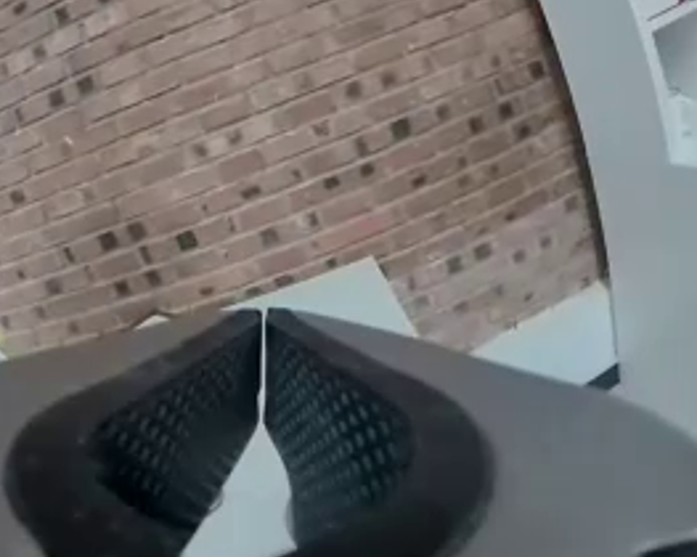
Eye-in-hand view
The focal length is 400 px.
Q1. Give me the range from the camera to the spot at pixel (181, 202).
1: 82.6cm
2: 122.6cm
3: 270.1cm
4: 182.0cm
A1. 1

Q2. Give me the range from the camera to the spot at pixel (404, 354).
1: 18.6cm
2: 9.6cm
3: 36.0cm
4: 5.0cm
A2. 2

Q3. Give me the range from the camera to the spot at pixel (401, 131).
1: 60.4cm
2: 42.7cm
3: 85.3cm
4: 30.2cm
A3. 3

